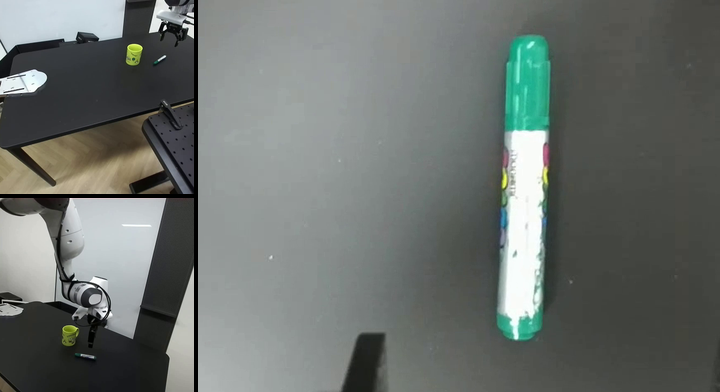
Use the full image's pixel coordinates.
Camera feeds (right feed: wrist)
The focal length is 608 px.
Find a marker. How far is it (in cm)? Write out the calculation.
Location: (524, 216)
Edges: (519, 341), (530, 36)
Apparent size = √((530 - 519)² + (341 - 36)²) = 305 px
True size ≈ 11.9 cm
Distance = focal length · true size / apparent size = 608 · 11.9 / 305 = 23.7 cm
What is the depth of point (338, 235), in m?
0.26
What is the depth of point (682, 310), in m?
0.27
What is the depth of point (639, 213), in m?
0.26
